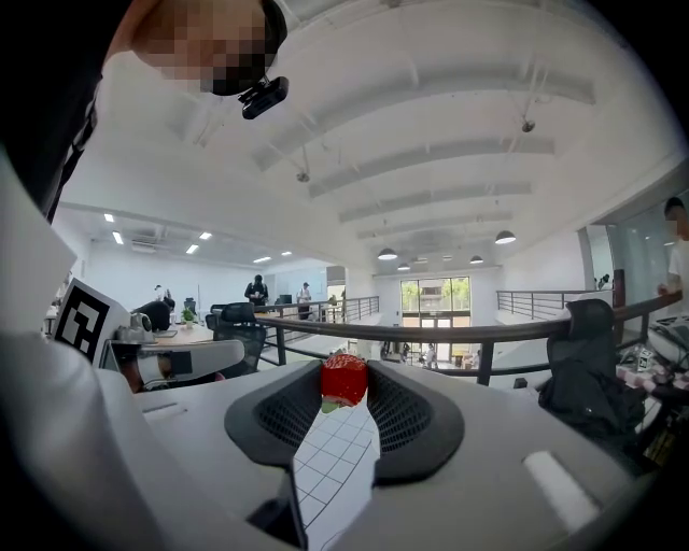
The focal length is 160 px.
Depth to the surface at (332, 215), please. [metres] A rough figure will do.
4.8m
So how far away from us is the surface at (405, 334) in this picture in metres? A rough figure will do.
0.8m
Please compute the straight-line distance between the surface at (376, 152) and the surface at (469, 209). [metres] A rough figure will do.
3.4m
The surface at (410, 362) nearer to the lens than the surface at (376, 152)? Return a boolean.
false
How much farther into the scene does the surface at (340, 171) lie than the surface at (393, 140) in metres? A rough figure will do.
0.8m
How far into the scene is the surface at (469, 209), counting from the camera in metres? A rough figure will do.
3.9m
